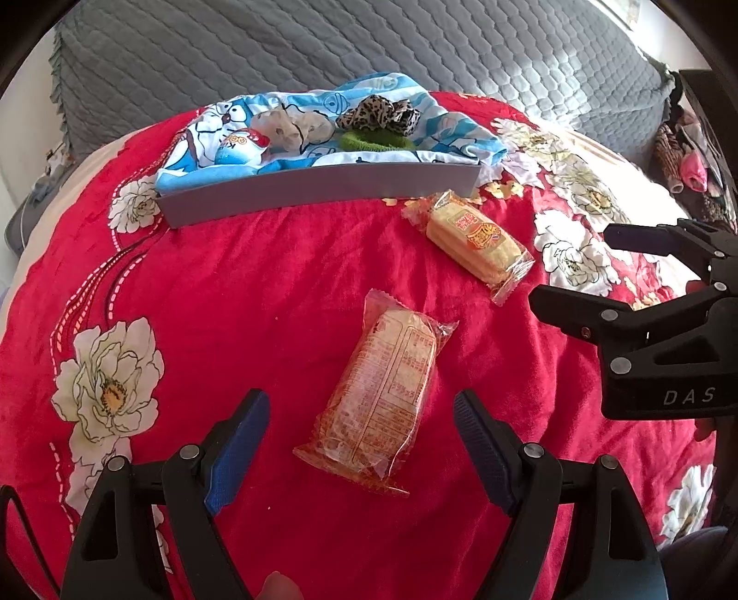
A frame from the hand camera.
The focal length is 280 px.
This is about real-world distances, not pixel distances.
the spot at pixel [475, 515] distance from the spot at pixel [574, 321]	3.9 inches.
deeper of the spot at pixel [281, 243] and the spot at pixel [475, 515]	The spot at pixel [281, 243].
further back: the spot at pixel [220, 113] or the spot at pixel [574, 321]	The spot at pixel [220, 113].
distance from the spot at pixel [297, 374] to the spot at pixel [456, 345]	3.7 inches.
